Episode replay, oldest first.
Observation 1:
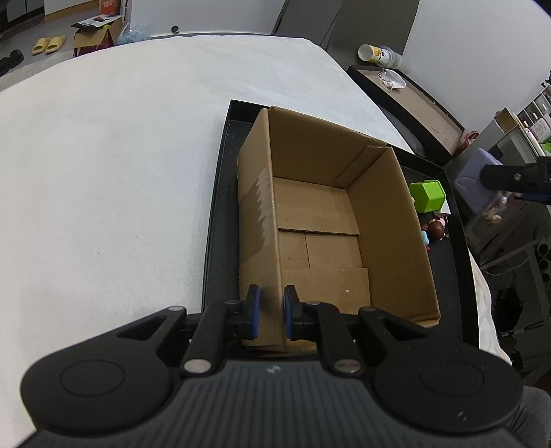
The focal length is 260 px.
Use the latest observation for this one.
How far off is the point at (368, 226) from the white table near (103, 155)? 12.9 in
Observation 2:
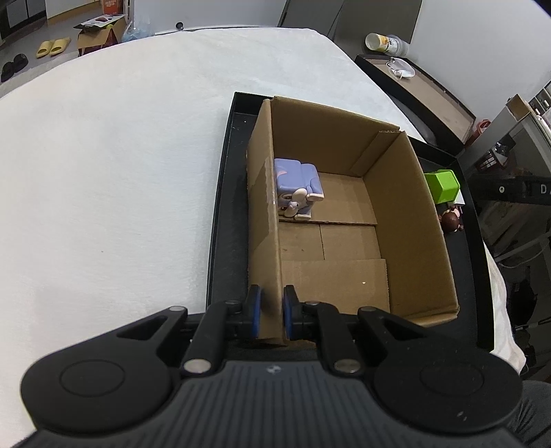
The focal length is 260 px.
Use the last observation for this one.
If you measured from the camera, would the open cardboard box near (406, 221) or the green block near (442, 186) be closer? the open cardboard box
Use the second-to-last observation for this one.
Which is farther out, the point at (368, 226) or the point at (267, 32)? the point at (267, 32)
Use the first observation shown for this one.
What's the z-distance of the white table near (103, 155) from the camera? 10.1 in
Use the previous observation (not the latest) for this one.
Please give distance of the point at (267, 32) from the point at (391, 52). 42.3 in
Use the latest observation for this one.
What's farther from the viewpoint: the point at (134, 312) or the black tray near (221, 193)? the black tray near (221, 193)
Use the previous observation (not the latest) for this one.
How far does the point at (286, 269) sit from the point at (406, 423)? 8.2 in
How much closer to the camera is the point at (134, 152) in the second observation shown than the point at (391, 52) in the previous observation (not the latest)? 15.8 in
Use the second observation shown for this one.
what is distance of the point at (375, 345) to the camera 2.8 in
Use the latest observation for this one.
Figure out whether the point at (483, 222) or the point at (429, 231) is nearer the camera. the point at (429, 231)
